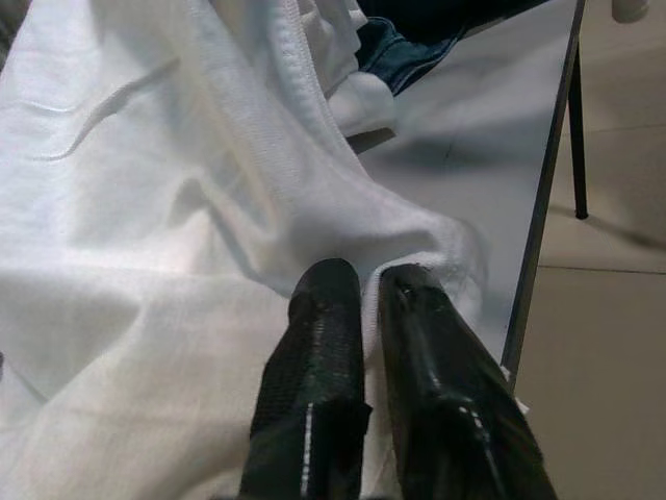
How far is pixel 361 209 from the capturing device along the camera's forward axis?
0.323 feet

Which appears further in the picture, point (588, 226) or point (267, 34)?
point (588, 226)

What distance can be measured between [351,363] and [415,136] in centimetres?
18.0

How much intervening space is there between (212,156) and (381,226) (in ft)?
0.185

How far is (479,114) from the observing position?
0.698 feet

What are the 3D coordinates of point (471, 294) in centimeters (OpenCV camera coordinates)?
(3.5, 1.1, 10.8)

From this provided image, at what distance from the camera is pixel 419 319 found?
0.224ft

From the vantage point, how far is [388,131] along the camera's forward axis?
0.236m

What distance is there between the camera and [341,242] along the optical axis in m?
0.096

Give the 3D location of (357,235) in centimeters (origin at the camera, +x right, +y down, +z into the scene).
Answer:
(0.5, -0.4, 9.6)

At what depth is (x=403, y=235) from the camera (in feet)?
0.320

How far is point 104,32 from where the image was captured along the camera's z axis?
16.3cm

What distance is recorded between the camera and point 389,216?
0.099 metres

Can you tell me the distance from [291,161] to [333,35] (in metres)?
0.142

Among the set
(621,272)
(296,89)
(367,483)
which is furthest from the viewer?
(621,272)

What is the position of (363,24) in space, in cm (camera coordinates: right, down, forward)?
(1.8, -14.2, 26.0)

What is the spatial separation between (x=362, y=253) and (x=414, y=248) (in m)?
0.013

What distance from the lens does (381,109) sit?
0.750 feet

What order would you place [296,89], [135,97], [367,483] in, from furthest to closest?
[135,97] → [296,89] → [367,483]

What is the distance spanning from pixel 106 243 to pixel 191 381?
56 mm

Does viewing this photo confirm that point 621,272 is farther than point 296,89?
Yes

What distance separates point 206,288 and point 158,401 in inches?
1.13
